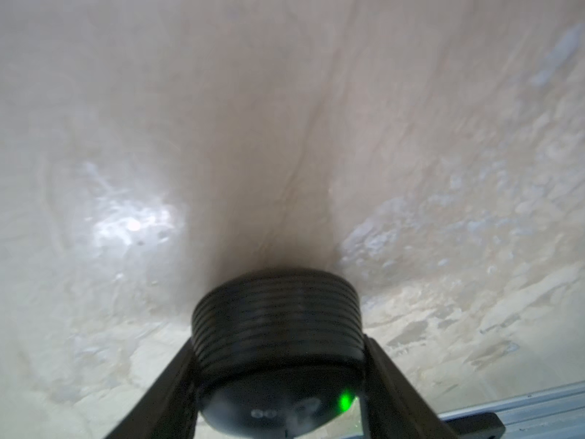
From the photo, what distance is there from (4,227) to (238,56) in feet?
0.280

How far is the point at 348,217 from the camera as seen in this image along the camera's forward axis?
90mm

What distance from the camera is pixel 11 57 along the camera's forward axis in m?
0.053

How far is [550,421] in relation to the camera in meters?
0.216

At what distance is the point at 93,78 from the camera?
58 mm

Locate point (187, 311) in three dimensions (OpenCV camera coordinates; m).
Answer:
(-0.043, 0.035, 0.099)

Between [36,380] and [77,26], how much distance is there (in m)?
0.136

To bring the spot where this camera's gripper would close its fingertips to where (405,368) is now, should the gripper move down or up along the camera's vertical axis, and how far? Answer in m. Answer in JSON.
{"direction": "down", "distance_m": 0.033}

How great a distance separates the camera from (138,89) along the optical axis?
0.061 m

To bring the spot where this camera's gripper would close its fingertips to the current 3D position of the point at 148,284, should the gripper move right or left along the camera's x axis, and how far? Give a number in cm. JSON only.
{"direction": "left", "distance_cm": 5.0}

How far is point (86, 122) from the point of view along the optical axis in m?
0.062

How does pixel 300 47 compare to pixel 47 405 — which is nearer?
pixel 300 47

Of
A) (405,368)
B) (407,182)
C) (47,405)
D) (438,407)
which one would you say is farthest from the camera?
(438,407)

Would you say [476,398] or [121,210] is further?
[476,398]

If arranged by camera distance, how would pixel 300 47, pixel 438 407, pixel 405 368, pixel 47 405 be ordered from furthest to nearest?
pixel 438 407, pixel 405 368, pixel 47 405, pixel 300 47

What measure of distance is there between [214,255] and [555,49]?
0.120m

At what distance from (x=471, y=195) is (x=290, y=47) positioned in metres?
0.081

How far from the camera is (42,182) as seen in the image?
67mm

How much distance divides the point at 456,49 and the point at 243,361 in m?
0.102

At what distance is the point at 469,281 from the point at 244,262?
0.345 ft

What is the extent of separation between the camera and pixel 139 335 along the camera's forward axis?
0.101 metres

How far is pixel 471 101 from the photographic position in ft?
0.254

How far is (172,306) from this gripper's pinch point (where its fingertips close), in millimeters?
48

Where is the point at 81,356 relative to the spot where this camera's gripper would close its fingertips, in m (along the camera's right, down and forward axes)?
(-0.087, 0.005, 0.006)

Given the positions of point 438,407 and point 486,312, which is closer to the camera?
point 486,312

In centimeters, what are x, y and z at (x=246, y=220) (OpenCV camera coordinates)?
(-1.6, 0.0, 8.4)

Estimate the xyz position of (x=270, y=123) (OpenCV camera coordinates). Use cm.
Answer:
(-0.7, -2.6, 7.0)
